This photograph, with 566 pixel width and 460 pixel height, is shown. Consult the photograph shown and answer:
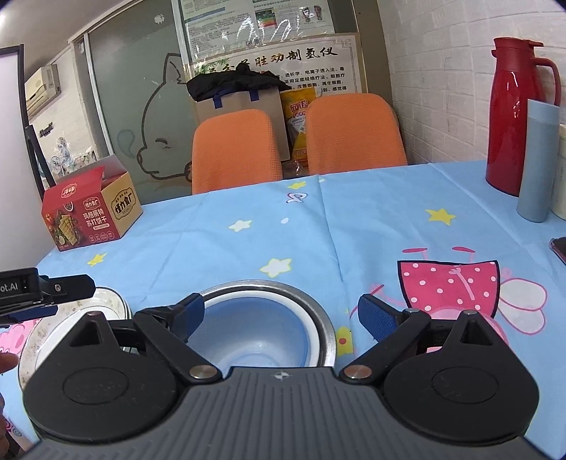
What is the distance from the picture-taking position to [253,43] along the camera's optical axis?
1131mm

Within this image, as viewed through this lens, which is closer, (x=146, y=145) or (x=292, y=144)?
(x=292, y=144)

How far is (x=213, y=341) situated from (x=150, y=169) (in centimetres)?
165.7

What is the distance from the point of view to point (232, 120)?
36.56 inches

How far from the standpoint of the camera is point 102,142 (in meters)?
1.467

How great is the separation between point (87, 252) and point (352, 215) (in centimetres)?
52.1

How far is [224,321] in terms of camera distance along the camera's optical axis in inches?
8.33

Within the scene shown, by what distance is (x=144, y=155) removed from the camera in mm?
1514

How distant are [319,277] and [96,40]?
2018 millimetres

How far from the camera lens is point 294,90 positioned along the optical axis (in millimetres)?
1218

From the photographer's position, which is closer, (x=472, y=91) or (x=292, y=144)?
(x=472, y=91)

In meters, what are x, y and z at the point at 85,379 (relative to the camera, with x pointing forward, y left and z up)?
(0.042, 0.047, -0.035)

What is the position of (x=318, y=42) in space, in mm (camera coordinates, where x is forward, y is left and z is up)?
(1098, -181, 965)

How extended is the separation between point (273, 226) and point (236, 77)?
1027 millimetres

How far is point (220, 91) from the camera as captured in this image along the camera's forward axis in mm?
1102

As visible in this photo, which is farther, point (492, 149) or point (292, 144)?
point (292, 144)

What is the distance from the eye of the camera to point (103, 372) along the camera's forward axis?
0.046m

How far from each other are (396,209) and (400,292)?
0.176m

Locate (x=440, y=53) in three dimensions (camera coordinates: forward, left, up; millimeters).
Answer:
(606, -520, 584)

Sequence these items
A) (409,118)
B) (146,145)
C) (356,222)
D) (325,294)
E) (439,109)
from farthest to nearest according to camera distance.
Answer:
(146,145) → (409,118) → (439,109) → (356,222) → (325,294)

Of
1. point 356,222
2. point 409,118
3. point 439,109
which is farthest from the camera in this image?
point 409,118

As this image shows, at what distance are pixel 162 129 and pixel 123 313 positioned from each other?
1.506 metres

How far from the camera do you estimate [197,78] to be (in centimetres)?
114.4
